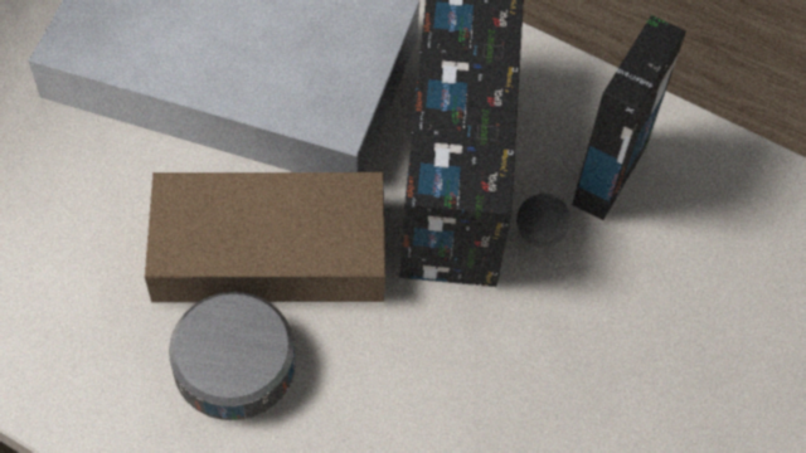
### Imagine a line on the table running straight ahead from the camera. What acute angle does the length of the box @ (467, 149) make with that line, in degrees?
1°

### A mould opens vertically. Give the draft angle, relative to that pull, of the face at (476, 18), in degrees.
90°

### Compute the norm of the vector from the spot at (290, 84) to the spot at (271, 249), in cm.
13.6 centimeters

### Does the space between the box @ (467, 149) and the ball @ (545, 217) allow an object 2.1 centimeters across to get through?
no

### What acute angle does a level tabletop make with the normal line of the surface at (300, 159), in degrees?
0°

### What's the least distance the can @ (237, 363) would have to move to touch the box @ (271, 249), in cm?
0.7 centimeters

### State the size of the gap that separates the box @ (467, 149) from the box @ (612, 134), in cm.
5.3 centimeters

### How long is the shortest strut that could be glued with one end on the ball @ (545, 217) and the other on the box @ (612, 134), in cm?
1.5 centimeters

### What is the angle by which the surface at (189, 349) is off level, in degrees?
0°

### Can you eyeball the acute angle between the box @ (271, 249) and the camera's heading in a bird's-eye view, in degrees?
85°

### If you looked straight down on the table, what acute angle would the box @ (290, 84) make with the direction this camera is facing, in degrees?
76°

